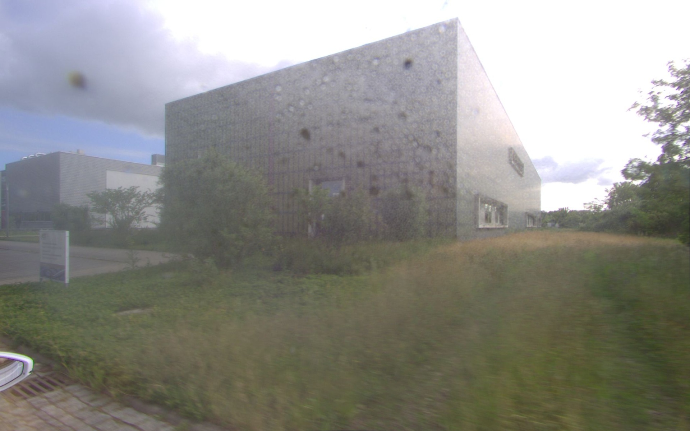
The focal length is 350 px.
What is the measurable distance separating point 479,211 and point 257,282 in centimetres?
1503

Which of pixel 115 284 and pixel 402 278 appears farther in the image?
pixel 115 284

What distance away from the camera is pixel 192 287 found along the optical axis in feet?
22.8

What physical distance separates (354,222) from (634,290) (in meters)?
5.85

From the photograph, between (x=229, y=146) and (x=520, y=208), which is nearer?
(x=229, y=146)

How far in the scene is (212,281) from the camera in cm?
730

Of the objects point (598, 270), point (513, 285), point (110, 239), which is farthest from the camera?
point (110, 239)

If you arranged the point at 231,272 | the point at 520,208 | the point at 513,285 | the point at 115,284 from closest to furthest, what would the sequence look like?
1. the point at 115,284
2. the point at 513,285
3. the point at 231,272
4. the point at 520,208

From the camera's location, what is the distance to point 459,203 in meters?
16.4

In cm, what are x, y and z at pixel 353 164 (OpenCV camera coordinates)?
(46, -298, 1898)

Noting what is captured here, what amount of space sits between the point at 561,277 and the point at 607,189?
65635mm

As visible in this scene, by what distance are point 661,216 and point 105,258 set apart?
50260 mm

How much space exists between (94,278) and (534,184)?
2373 inches

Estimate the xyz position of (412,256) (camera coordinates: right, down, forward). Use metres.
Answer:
(1.95, 0.95, 10.25)

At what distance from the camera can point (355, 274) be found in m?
7.92

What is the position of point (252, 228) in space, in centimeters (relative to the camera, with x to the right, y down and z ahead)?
(-243, 17, 923)

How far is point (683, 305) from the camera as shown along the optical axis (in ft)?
16.9

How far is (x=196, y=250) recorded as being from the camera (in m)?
8.58

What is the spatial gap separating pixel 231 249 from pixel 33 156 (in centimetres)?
5421

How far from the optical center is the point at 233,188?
28.5 feet

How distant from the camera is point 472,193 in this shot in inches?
732

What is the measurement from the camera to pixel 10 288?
22.9ft

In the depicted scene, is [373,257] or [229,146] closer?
[373,257]
